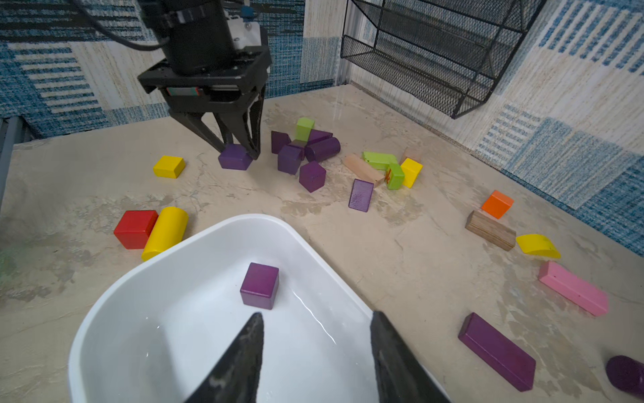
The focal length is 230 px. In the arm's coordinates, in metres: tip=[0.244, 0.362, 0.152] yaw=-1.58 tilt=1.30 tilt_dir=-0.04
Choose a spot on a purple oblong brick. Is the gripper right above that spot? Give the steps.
Purple oblong brick: pixel (363, 188)
Where the gripper would land: (298, 397)
Gap right in the image: about 0.076 m
Gap up in the image: about 0.223 m
Image right, in the arm's axes = (cos(yaw), sin(yaw)) = (cos(-1.58), sin(-1.58)) = (-0.009, -1.000)
Image up, in the arm's axes = (-sin(yaw), cos(yaw)) = (1.000, -0.009)
Move = gap right * image right + gap up * image up = 0.076 * (-0.009, -1.000) + 0.223 * (1.000, -0.009) = (0.222, -0.078) m
Target = tip + move = (0.244, 0.362) + (0.222, -0.078) = (0.466, 0.284) m
Length of the move = sqrt(0.222^2 + (-0.078)^2) = 0.235 m
Lined up (within 0.02 m)? 0.235 >= 0.02, so no
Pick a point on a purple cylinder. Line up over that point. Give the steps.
Purple cylinder: pixel (323, 150)
Where the gripper would land: (298, 397)
Gap right in the image: about 0.016 m
Gap up in the image: about 0.304 m
Image right, in the arm's axes = (cos(yaw), sin(yaw)) = (cos(-1.58), sin(-1.58)) = (-0.009, -1.000)
Image up, in the arm's axes = (-sin(yaw), cos(yaw)) = (1.000, -0.009)
Move = gap right * image right + gap up * image up = 0.016 * (-0.009, -1.000) + 0.304 * (1.000, -0.009) = (0.304, -0.019) m
Target = tip + move = (0.244, 0.362) + (0.304, -0.019) = (0.548, 0.343) m
Length of the move = sqrt(0.304^2 + (-0.019)^2) = 0.305 m
Lined up before the move (within 0.02 m)? 0.305 >= 0.02, so no
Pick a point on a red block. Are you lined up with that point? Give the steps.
Red block: pixel (132, 230)
Where the gripper would land: (298, 397)
Gap right in the image: about -0.185 m
Gap up in the image: about 0.117 m
Image right, in the arm's axes = (cos(yaw), sin(yaw)) = (cos(-1.58), sin(-1.58)) = (-0.009, -1.000)
Image up, in the arm's axes = (-sin(yaw), cos(yaw)) = (1.000, -0.009)
Move = gap right * image right + gap up * image up = -0.185 * (-0.009, -1.000) + 0.117 * (1.000, -0.009) = (0.119, 0.184) m
Target = tip + move = (0.244, 0.362) + (0.119, 0.184) = (0.363, 0.546) m
Length of the move = sqrt(0.119^2 + 0.184^2) = 0.219 m
Lined up (within 0.02 m)? 0.219 >= 0.02, so no
